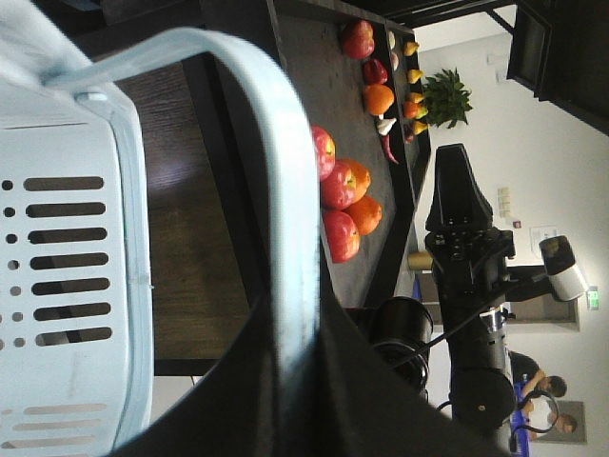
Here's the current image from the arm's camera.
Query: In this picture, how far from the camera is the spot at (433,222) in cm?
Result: About 41 centimeters
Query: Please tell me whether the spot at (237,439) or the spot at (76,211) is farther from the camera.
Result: The spot at (76,211)
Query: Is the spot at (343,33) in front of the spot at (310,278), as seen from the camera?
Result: No
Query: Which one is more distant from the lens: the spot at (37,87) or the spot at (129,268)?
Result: The spot at (129,268)
